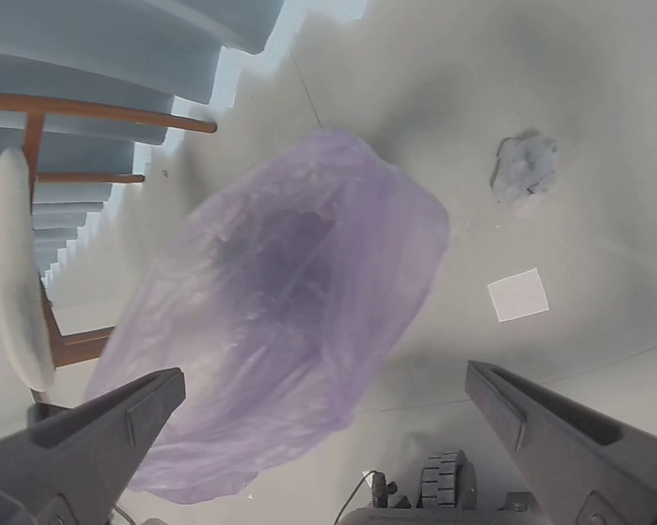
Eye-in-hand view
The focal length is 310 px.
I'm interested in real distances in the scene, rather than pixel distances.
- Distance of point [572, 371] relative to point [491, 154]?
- 0.36 m
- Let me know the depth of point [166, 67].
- 0.50 m
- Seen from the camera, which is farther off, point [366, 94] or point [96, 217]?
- point [96, 217]
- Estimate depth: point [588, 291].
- 0.37 m
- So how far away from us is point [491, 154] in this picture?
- 0.41 m
